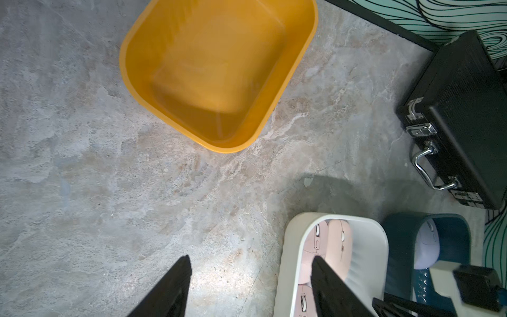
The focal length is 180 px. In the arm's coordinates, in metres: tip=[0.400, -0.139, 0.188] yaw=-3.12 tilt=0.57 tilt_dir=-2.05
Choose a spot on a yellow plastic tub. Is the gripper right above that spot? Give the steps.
Yellow plastic tub: pixel (210, 56)
Where the gripper would land: (216, 201)
Gap right in the picture ~ -0.009 m
Gap up in the picture ~ 0.200 m
Picture right, in the arm's axes = (cos(yaw), sin(yaw)) = (cos(-3.12), sin(-3.12)) = (-1.000, -0.022)
Picture up, in the arm's axes = (-sin(yaw), cos(yaw)) = (0.022, -1.000)
Move = gap right * picture right + gap up * picture up = -0.009 * (-1.000, -0.022) + 0.200 * (0.022, -1.000) = (0.013, -0.200) m
New position = tip + move = (0.400, -0.139) + (0.013, -0.200) = (0.413, -0.339) m
Length of the move = sqrt(0.013**2 + (-0.200)**2) = 0.200 m
Lined up (within 0.02 m)? 0.200 >= 0.02, so no
